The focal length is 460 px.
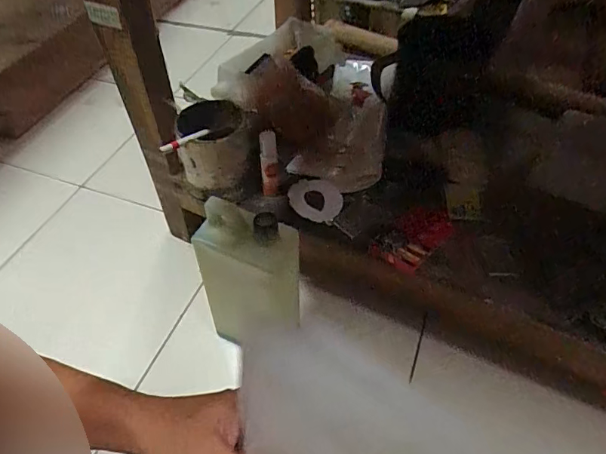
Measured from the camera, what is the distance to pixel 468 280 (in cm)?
48.6

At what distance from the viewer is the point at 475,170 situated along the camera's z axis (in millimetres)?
558

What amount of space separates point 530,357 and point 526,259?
11.0 centimetres

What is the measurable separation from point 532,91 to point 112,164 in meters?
0.658

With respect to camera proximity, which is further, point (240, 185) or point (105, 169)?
point (105, 169)

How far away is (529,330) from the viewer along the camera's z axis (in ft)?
1.613

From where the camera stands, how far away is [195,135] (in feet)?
1.691

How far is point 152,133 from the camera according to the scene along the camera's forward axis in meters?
0.566

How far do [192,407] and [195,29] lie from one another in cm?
127.6

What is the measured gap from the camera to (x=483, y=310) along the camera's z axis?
19.43 inches

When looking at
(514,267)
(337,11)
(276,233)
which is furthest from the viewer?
(337,11)

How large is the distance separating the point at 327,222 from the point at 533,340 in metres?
0.249

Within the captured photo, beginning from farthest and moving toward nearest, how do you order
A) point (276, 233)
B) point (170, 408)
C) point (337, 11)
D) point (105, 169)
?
point (337, 11)
point (105, 169)
point (276, 233)
point (170, 408)

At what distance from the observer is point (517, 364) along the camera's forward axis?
52.0 centimetres

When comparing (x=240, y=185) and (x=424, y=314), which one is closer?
(x=424, y=314)

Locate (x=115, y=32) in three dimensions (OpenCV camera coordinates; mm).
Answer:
(-204, -213, 488)

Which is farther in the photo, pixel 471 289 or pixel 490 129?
pixel 490 129

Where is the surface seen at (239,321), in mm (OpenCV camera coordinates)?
(-75, 111, 533)

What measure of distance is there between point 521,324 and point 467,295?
0.063m

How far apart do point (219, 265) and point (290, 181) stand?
181 millimetres

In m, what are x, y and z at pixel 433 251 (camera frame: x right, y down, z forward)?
(0.137, 0.026, 0.493)

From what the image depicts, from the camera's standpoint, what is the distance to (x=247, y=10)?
1.356 meters

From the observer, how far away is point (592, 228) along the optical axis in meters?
0.459
